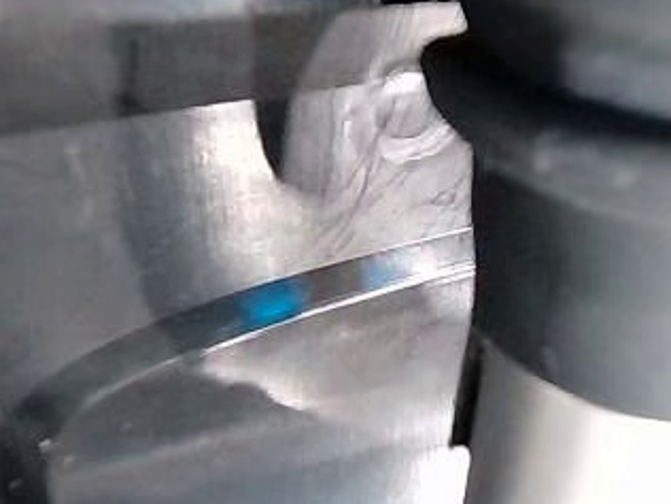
Give me the depth of the spot at pixel (376, 22).
0.079m.

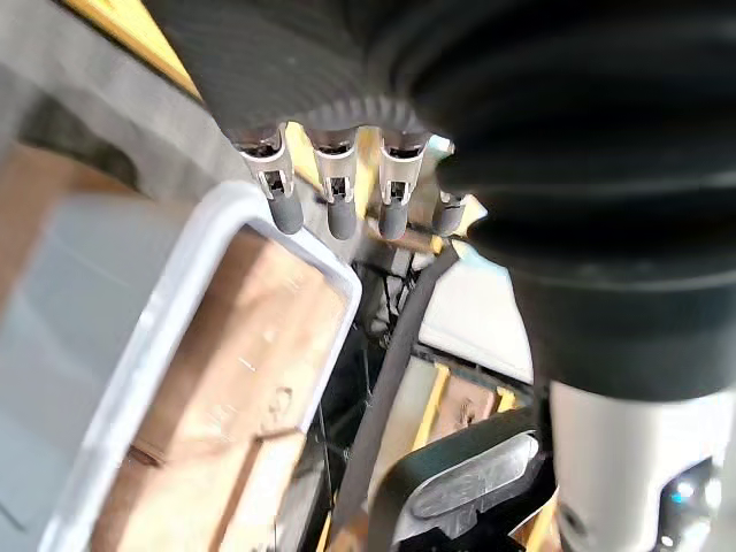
Give me the depth of the spot at pixel (460, 146).
0.061m.

